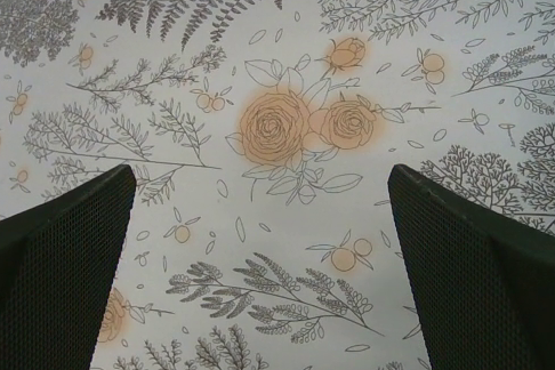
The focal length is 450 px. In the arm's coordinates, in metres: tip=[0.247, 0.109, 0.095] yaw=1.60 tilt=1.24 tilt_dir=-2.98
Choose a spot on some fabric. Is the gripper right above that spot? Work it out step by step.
Fabric: pixel (265, 22)
Where the gripper would land: (322, 210)
Gap right in the image ~ -0.029 m
Gap up in the image ~ 0.112 m
Image right, in the arm's axes = (cos(yaw), sin(yaw)) = (cos(1.60), sin(1.60)) = (-0.029, 1.000)
Image up, in the arm's axes = (-sin(yaw), cos(yaw)) = (-1.000, -0.029)
Move = gap right * image right + gap up * image up = -0.029 * (-0.029, 1.000) + 0.112 * (-1.000, -0.029) = (-0.111, -0.032) m
Target = tip + move = (0.247, 0.109) + (-0.111, -0.032) = (0.136, 0.077) m
Length of the move = sqrt((-0.111)**2 + (-0.032)**2) = 0.116 m
Lined up (within 0.02 m)? 0.116 >= 0.02, so no
